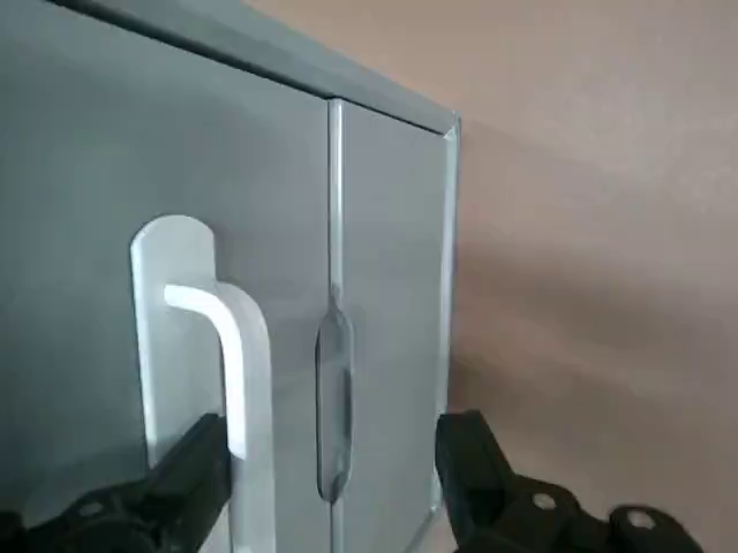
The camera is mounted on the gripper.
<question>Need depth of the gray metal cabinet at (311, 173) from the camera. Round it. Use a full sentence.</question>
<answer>Looking through the camera, the gray metal cabinet at (311, 173) is about 0.20 m away.</answer>
